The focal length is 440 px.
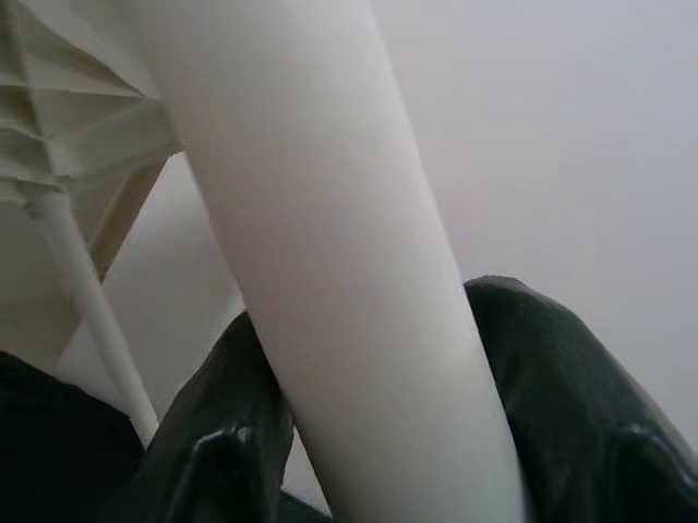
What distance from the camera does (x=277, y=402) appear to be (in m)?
0.067

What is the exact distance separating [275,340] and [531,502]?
1.71 inches

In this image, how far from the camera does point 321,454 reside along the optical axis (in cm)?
6.7

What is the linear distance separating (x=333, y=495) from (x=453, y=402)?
0.92 inches

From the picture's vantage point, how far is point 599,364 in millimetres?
63

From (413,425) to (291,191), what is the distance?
0.037 meters

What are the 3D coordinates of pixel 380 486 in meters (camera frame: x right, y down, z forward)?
(0.005, 0.034, 0.064)

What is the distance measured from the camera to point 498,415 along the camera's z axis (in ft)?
0.224

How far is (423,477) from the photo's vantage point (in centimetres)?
6.3

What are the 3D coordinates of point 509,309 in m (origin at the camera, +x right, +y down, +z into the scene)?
(0.025, 0.009, 0.069)

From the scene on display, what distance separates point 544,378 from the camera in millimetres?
64

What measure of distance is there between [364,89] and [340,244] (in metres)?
0.023

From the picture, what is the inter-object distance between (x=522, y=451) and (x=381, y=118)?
0.056m

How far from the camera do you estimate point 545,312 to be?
2.76 inches

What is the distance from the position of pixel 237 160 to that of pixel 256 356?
0.099 ft

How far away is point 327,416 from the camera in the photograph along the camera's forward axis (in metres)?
0.065

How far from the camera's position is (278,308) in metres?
0.064

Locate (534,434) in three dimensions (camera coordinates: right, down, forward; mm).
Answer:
(27, 26, 63)
